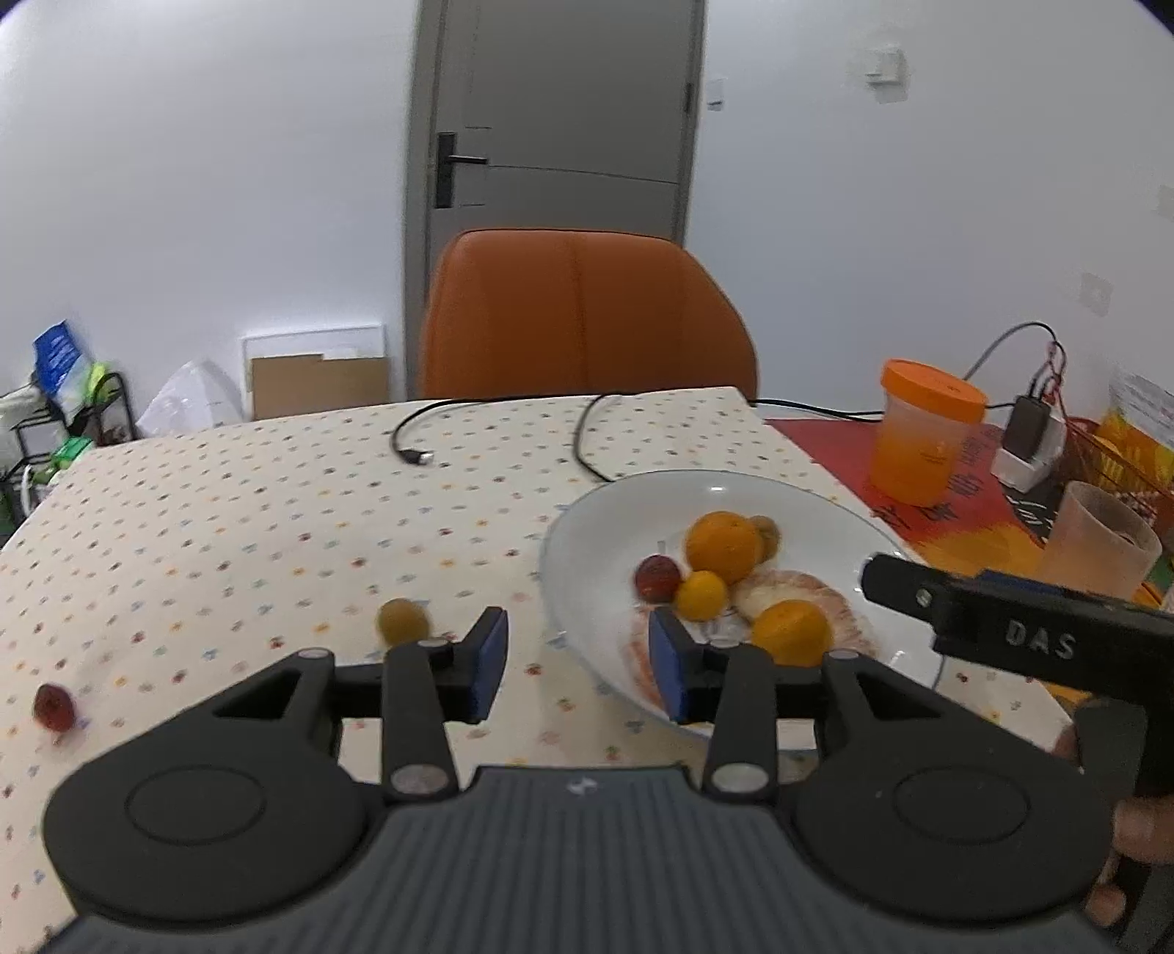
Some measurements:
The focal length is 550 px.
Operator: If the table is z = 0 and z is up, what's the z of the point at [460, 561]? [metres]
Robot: 0.000 meters
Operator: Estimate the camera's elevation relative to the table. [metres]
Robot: 0.196 meters
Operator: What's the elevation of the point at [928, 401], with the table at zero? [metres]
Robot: 0.093 meters
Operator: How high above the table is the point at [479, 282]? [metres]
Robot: 0.092 meters
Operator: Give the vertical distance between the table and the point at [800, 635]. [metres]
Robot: 0.036 meters
